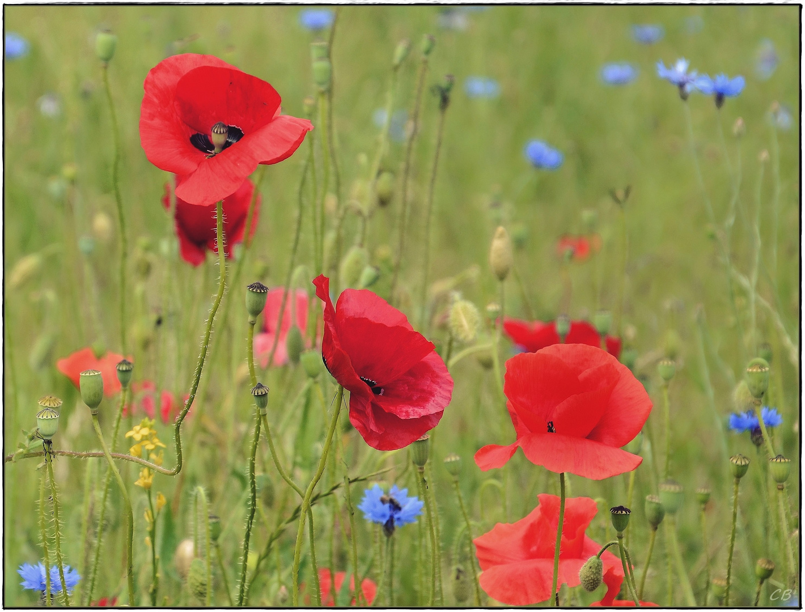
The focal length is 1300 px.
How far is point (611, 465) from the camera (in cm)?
47.9
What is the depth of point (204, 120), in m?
0.492
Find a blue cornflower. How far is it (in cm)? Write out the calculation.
Position in the image: (389, 508)
Edge pixels: (358, 504), (421, 511)
Span in the image = √((421 − 358)² + (511 − 504)²) = 63 px
Actual span ≈ 2.9 cm
Depth = focal length × actual span / span in the image = 1300 × 2.9 / 63 = 59.8 cm
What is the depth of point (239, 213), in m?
0.683
